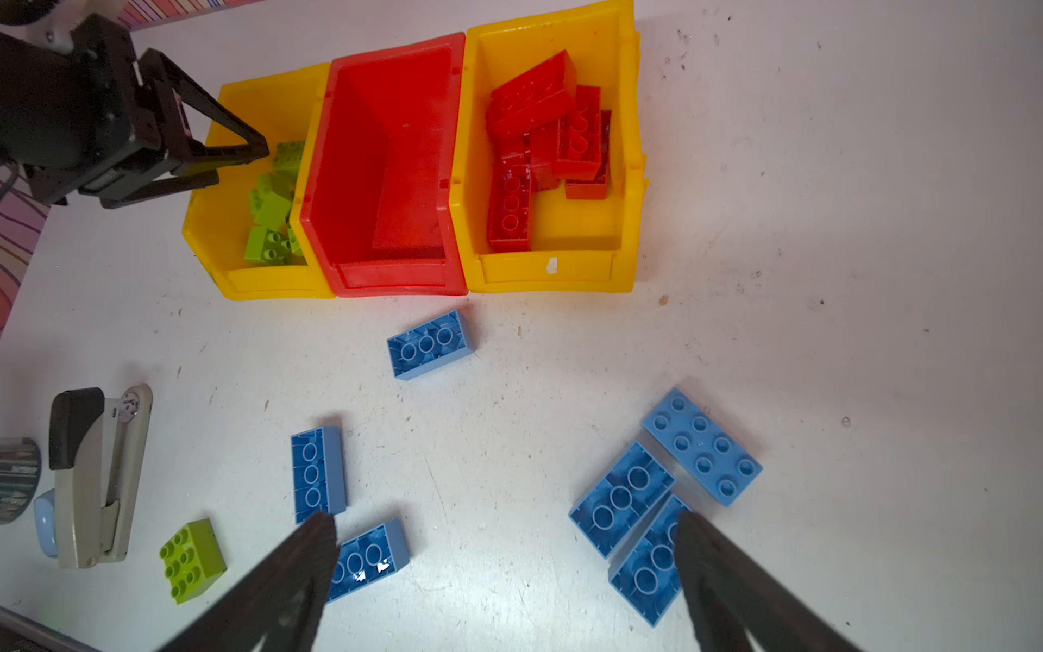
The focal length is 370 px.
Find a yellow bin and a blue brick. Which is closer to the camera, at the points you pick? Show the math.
Yellow bin: pixel (584, 234), depth ≈ 29.5 cm
Blue brick: pixel (679, 424), depth ≈ 23.3 cm
Depths: 23.3 < 29.5
Closer: blue brick
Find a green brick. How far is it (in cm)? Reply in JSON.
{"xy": [190, 555], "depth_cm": 30.0}
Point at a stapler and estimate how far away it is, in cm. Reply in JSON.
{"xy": [85, 512], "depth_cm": 32.2}
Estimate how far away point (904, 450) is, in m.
0.217
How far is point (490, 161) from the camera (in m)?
0.289
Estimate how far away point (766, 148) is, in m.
0.277
